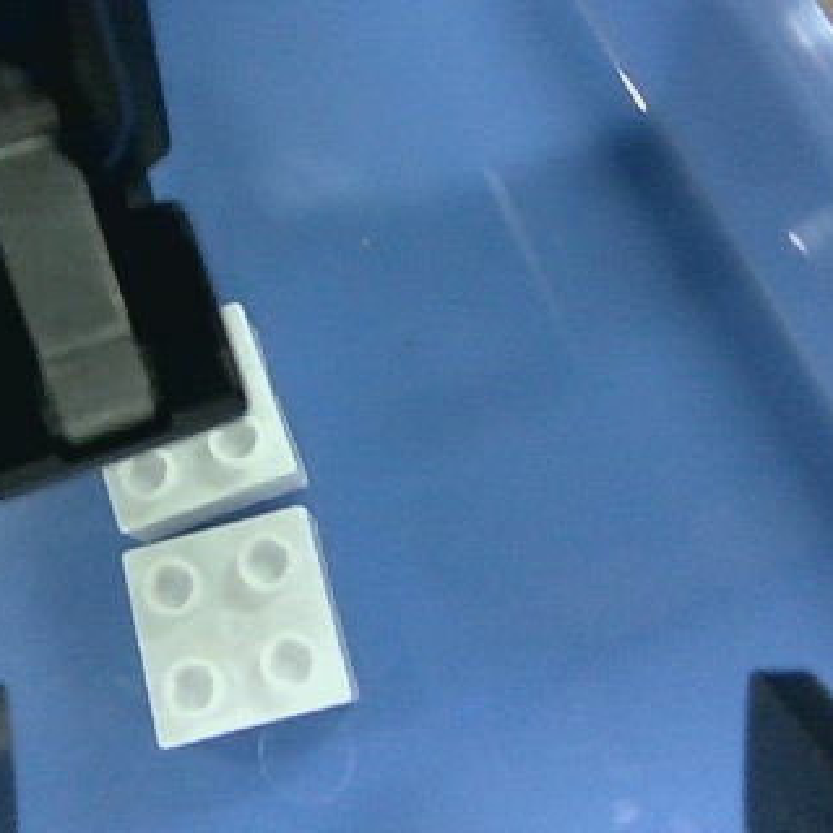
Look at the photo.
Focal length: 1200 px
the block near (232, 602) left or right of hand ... left
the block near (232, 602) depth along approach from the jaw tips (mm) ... 33
